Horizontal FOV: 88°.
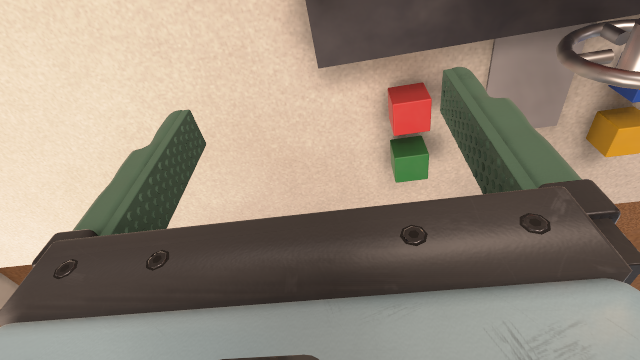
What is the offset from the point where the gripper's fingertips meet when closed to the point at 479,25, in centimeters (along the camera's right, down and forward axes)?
(15.9, -12.0, 17.5)

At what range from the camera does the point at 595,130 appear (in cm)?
44.1

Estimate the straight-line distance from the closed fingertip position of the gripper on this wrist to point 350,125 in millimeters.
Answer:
312

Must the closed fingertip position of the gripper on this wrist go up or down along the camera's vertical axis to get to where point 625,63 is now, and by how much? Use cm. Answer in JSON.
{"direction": "up", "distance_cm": 6.4}

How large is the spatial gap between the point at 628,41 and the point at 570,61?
0.05 meters

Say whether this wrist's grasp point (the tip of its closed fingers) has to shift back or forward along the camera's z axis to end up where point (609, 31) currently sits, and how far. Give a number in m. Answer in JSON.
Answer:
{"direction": "forward", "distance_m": 0.145}

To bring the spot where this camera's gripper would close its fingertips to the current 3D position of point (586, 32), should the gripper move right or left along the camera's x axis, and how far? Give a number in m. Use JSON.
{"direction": "right", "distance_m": 0.245}

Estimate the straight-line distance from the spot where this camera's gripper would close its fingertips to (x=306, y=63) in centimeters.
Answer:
27.2

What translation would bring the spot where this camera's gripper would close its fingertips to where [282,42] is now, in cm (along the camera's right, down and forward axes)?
(-4.1, -12.8, 23.3)

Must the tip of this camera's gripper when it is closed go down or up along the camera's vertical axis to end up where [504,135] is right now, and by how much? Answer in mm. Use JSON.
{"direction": "down", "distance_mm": 19}

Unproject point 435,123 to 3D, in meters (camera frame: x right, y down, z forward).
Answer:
(0.158, -0.077, 0.451)

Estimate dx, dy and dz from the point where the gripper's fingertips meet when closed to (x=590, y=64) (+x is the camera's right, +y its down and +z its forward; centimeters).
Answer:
(21.1, -5.7, 10.5)

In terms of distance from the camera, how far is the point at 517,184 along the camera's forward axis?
0.273 ft

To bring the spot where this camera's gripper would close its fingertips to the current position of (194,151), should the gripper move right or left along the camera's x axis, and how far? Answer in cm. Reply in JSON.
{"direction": "left", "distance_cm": 5.4}

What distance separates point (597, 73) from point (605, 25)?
9.3cm

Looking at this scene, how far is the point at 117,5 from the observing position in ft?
1.18

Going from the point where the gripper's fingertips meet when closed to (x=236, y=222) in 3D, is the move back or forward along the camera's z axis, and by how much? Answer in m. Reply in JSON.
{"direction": "back", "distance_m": 0.079}

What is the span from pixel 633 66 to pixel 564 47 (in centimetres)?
5.2

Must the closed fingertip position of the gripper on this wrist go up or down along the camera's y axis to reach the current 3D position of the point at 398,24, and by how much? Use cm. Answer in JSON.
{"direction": "up", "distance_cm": 12.1}

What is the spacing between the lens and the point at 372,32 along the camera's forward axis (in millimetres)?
330
